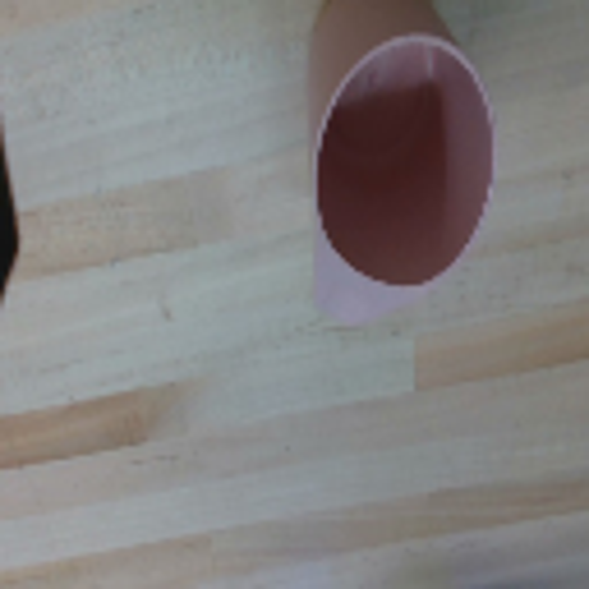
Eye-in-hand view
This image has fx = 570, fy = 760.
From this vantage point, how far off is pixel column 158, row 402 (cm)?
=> That's 40.5 cm.
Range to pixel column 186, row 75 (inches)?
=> I'd say 12.7 in.
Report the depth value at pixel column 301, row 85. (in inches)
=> Close to 12.8 in.
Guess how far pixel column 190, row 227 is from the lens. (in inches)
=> 14.1 in, roughly.
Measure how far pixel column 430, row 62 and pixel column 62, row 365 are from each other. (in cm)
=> 28.1 cm
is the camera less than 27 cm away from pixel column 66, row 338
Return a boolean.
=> false
